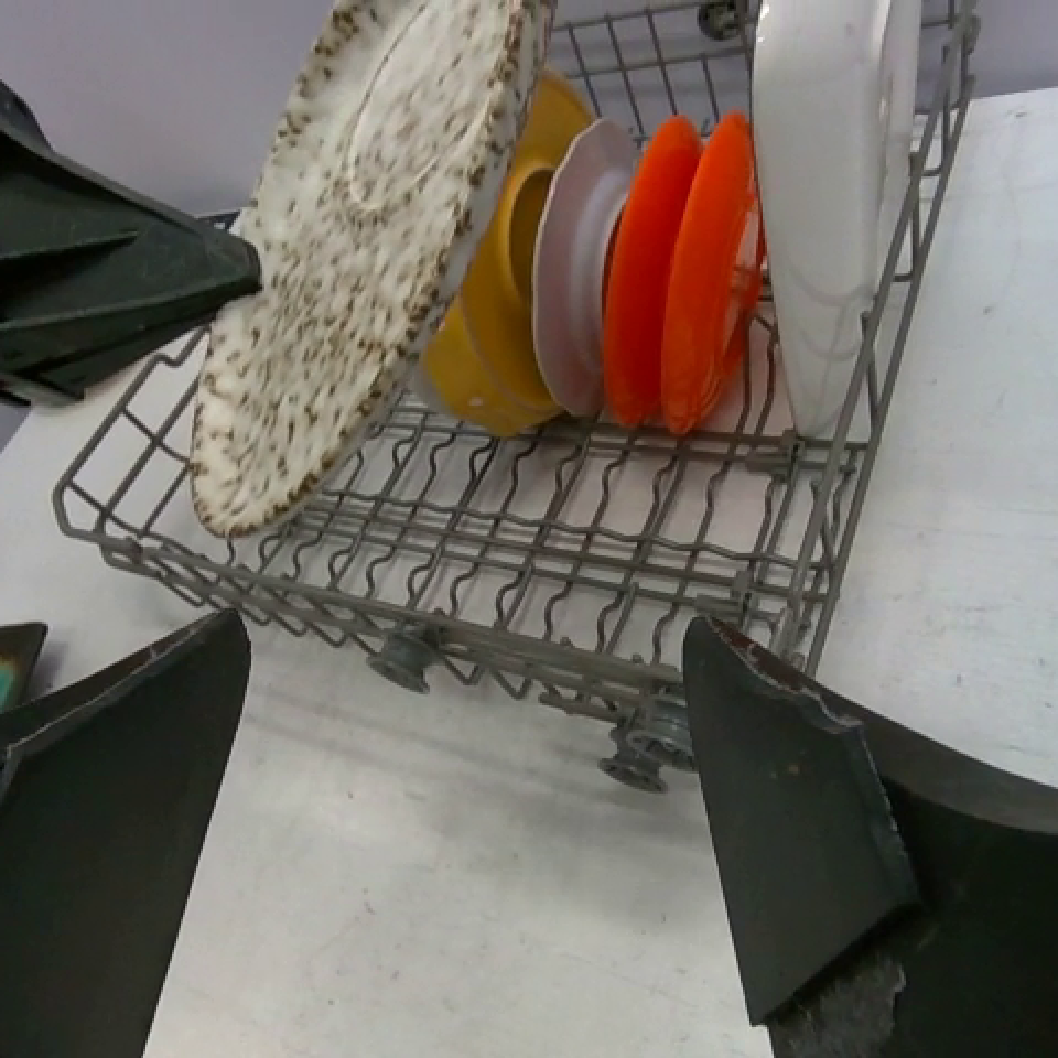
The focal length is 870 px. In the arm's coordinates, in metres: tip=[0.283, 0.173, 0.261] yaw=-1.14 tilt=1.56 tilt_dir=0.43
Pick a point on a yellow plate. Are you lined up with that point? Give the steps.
Yellow plate: at (492, 333)
Going straight down, the gripper lands at: (742, 954)
Offset right in the image ≈ -0.050 m
Offset up in the image ≈ 0.252 m
Image right, in the arm's axes = (cos(yaw), sin(yaw)) = (cos(-1.14), sin(-1.14)) = (0.418, -0.909)
Image up, in the arm's axes = (-sin(yaw), cos(yaw)) = (0.909, 0.418)
Move = offset right × image right + offset up × image up = -0.050 × (0.418, -0.909) + 0.252 × (0.909, 0.418) = (0.208, 0.151) m
Goal = tip + move = (0.283, 0.173) + (0.208, 0.151) = (0.491, 0.324) m
Distance to move = √(0.208² + 0.151²) = 0.257 m
Lined up (within 0.02 m)? 0.257 ≥ 0.02, so no
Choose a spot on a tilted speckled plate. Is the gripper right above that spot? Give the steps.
Tilted speckled plate: at (369, 241)
Going straight down, the gripper lands at: (742, 954)
Offset right in the image ≈ -0.017 m
Offset up in the image ≈ 0.100 m
Image right, in the arm's axes = (cos(yaw), sin(yaw)) = (cos(-1.14), sin(-1.14)) = (0.418, -0.909)
Image up, in the arm's axes = (-sin(yaw), cos(yaw)) = (0.909, 0.418)
Move = offset right × image right + offset up × image up = -0.017 × (0.418, -0.909) + 0.100 × (0.909, 0.418) = (0.084, 0.057) m
Goal = tip + move = (0.283, 0.173) + (0.084, 0.057) = (0.367, 0.230) m
Distance to move = √(0.084² + 0.057²) = 0.102 m
Lined up (within 0.02 m)? 0.102 ≥ 0.02, so no
